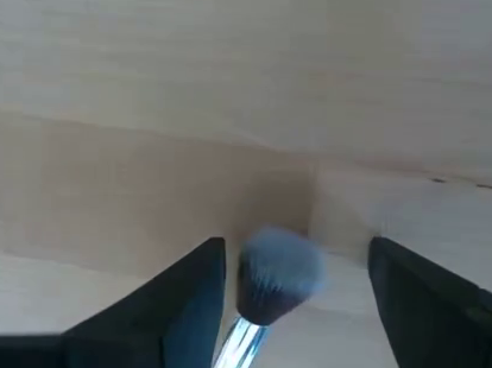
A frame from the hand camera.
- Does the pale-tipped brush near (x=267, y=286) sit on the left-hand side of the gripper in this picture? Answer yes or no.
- yes
